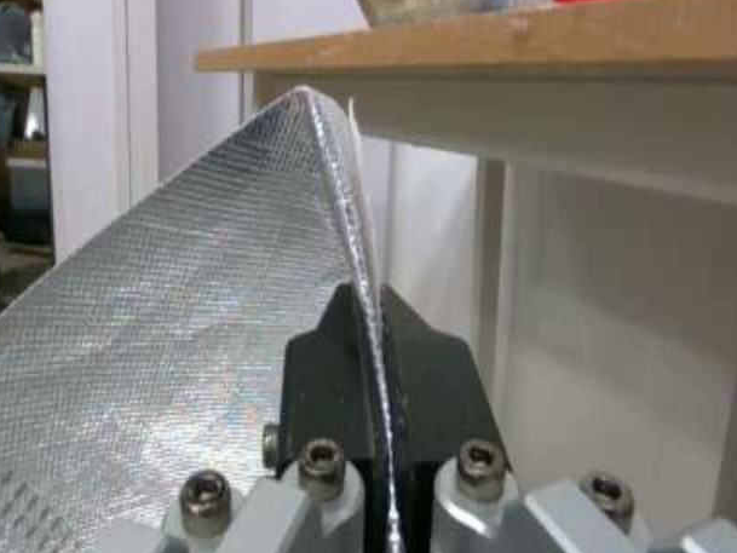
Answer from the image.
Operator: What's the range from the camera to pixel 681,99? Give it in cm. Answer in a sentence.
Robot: In this image, the depth of pixel 681,99 is roughly 32.1 cm.
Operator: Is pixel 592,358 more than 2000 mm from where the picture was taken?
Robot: No
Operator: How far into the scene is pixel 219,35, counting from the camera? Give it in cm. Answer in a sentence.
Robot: Seen from the camera, pixel 219,35 lies at a depth of 129.0 cm.
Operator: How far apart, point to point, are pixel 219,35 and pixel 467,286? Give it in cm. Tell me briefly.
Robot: Straight-line distance, pixel 219,35 to pixel 467,286: 69.6 cm.
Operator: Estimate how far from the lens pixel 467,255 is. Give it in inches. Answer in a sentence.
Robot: The camera sees pixel 467,255 at a depth of 53.5 in.
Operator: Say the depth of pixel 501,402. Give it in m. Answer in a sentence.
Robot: The camera sees pixel 501,402 at a depth of 1.290 m.
